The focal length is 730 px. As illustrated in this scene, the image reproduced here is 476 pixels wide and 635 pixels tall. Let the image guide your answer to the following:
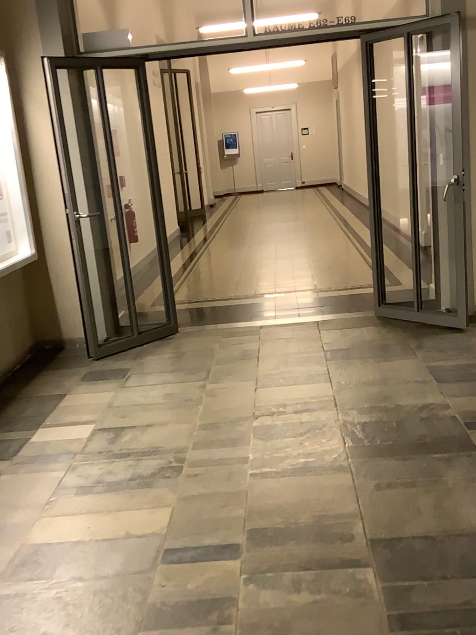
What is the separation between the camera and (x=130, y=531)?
2.91 metres

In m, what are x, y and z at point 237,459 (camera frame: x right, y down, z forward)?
(0.00, 0.67, 3.45)

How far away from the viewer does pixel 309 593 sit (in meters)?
2.39

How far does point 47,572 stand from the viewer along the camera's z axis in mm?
2673

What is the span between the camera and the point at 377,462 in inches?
128

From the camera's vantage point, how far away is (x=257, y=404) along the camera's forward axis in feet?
13.5

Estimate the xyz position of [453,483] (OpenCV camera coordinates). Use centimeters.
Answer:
(88, 68, 300)

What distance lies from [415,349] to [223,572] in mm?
2634

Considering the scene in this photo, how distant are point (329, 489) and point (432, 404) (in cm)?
106

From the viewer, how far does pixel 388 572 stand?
8.05 feet

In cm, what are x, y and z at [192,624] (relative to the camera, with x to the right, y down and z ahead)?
(-14, 96, 230)

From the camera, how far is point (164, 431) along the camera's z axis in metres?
3.88

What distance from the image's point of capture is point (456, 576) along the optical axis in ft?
7.86

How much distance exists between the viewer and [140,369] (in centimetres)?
494
